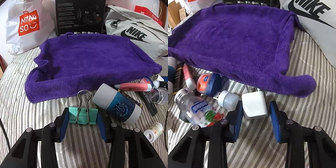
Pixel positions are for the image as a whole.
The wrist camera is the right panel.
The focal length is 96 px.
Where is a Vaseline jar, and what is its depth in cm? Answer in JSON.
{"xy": [209, 83], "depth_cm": 12.2}
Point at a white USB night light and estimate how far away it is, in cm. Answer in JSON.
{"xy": [227, 99], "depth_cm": 11.1}
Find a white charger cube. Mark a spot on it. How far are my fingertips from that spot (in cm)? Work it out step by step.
Where the fingertips would meet: pixel (257, 105), depth: about 12.9 cm
White charger cube: pixel (254, 105), depth: about 10.3 cm
Forward = object depth - fingertip depth = 10.3 - 12.9 = -2.6 cm
Right of the fingertips: about -0.3 cm
Down from the fingertips: about -0.8 cm
Distance = sqrt(forward^2 + right^2 + down^2) = sqrt((-2.6)^2 + (-0.3)^2 + (-0.8)^2) = 2.7 cm
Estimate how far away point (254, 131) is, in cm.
11.0
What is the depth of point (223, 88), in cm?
13.8
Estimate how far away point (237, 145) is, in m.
0.100
